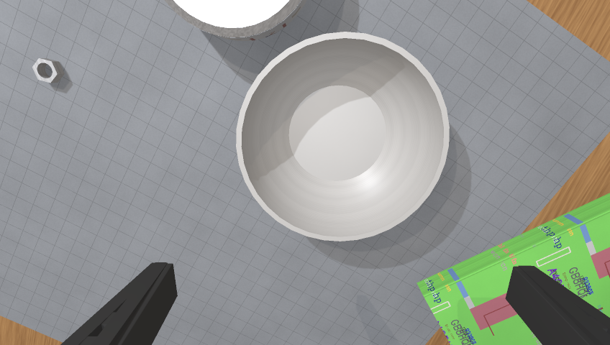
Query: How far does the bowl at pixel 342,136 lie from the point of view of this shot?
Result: 22.0 centimeters
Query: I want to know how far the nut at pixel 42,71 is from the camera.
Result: 20.9 centimeters
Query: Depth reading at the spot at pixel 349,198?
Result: 22.4 centimeters
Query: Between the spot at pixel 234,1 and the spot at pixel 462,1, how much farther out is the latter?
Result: 3.1 centimeters
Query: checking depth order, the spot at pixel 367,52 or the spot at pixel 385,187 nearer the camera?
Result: the spot at pixel 367,52
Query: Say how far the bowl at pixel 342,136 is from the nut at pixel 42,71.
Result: 18.8 centimeters
